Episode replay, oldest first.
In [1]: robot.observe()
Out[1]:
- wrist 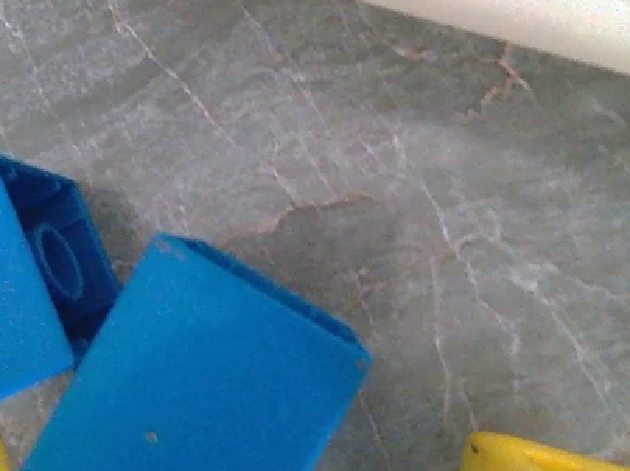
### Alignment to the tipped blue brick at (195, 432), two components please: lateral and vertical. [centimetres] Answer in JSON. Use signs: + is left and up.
{"left_cm": 0.5, "up_cm": 1.7}

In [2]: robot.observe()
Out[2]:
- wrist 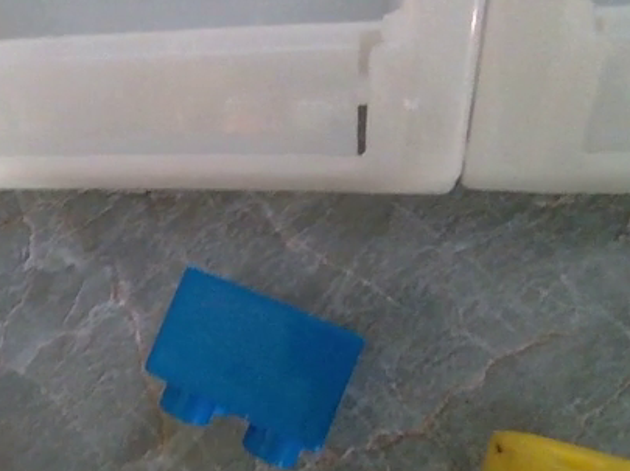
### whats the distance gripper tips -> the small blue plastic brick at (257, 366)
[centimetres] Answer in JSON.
{"result_cm": 1.5}

